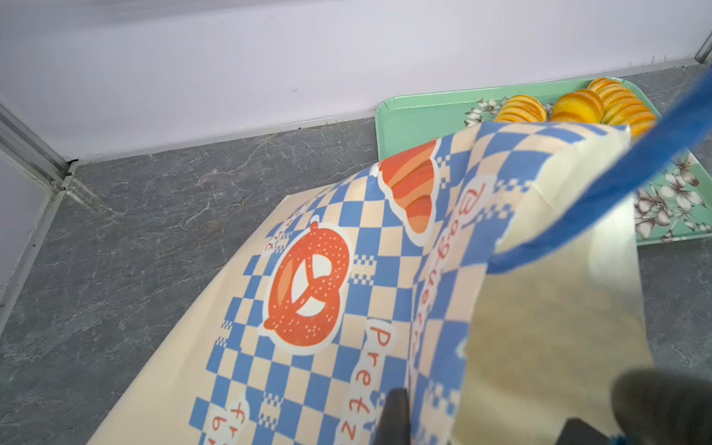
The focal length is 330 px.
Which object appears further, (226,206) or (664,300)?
(226,206)

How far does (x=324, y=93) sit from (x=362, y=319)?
47.1cm

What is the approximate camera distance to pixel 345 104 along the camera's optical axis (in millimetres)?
579

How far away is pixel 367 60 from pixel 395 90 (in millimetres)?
69

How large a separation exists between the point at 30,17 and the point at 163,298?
351mm

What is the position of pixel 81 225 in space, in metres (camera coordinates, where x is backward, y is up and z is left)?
(-0.518, -0.004, 0.370)

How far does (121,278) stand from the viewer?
461mm

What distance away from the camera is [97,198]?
542 millimetres

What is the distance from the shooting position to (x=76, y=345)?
420 mm

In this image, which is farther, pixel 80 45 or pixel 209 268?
pixel 80 45

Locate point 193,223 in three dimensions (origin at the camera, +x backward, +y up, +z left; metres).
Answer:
(-0.492, -0.001, 0.216)

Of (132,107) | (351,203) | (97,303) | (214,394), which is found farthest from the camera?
(132,107)

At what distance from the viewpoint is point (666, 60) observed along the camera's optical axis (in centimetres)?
56.9

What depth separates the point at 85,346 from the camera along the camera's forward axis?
41.9cm

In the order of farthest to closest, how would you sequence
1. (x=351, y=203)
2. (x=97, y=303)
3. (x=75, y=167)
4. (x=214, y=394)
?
(x=75, y=167)
(x=97, y=303)
(x=214, y=394)
(x=351, y=203)

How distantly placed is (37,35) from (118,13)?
4.04 inches

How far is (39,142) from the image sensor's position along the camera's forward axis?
0.580 meters

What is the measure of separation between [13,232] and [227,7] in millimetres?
409

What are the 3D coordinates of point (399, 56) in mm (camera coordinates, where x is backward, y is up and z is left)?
(-524, 249, -73)

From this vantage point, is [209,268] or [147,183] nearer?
[209,268]

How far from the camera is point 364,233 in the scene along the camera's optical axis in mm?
178

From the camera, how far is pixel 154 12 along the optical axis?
18.12 inches

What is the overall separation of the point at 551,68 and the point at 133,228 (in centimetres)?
70.9
